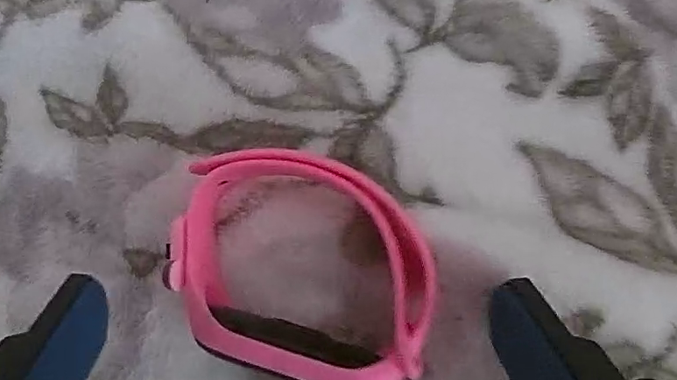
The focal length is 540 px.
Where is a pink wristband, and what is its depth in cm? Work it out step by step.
Location: (286, 348)
Edges: (275, 374), (336, 162)
Size in the image = √((336 − 275)² + (374 − 162)²) = 221 px
True size ≈ 4.8 cm
Depth = focal length × true size ÷ size in the image = 540 × 4.8 ÷ 221 = 11.7 cm
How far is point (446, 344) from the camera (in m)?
0.120
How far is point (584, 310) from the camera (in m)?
0.108
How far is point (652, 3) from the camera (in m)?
0.148
